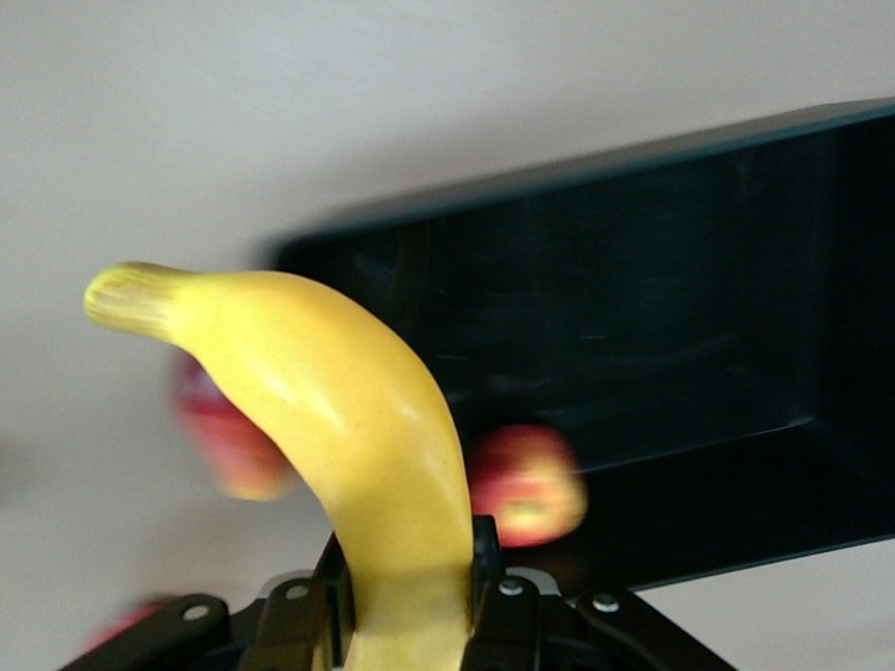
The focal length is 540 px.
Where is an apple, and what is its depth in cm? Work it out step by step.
Position in the image: (526, 481)
Endpoints: (518, 425), (535, 544)
Size in pixels = √((535 - 518)² + (544 - 425)²) = 120 px
Physical size ≈ 7.8 cm
Distance from the camera = focal length · physical size / size in pixels = 540 · 7.8 / 120 = 35.1 cm
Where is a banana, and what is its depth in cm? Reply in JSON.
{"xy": [350, 404], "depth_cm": 11.6}
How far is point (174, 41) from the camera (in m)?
0.268
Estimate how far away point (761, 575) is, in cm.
45.6
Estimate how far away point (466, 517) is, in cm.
12.9
